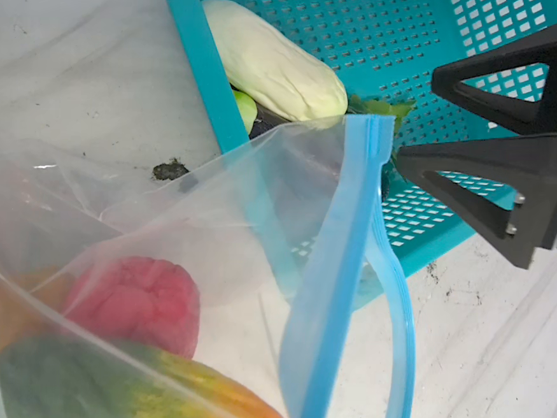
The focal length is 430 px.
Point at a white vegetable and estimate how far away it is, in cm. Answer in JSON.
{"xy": [293, 84], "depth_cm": 30.5}
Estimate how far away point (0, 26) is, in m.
0.265
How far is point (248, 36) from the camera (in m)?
0.290
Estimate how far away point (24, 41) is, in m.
0.270
